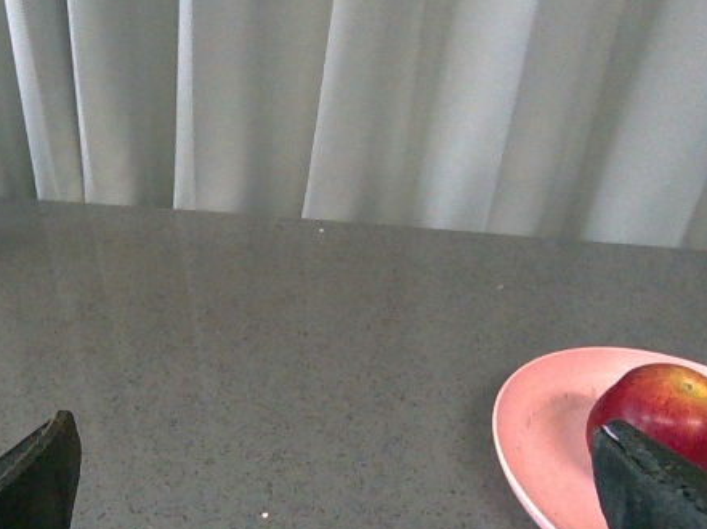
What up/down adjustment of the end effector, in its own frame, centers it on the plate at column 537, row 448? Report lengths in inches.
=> down by 9.0
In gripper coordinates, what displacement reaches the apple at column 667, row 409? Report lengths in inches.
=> right by 8.7, down by 6.6, forward by 8.3
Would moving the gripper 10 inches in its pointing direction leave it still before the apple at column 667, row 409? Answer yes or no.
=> no
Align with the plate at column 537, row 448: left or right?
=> right
